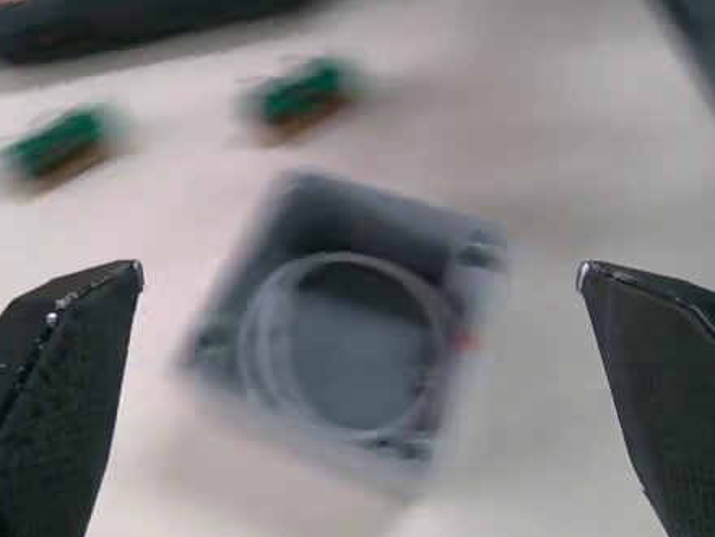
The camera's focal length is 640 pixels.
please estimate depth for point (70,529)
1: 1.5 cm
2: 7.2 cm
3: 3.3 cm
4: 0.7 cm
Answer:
2
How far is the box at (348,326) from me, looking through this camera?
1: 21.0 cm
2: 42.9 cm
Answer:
1
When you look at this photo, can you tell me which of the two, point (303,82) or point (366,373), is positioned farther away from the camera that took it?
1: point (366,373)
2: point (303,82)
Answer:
2
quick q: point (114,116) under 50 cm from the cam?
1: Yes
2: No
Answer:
1
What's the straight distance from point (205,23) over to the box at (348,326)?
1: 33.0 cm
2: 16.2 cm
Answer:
2
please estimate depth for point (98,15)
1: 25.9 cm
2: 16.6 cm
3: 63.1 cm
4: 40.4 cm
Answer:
1
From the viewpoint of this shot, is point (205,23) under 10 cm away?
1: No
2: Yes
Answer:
1
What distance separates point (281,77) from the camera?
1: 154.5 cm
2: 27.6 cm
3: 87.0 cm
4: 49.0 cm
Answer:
2
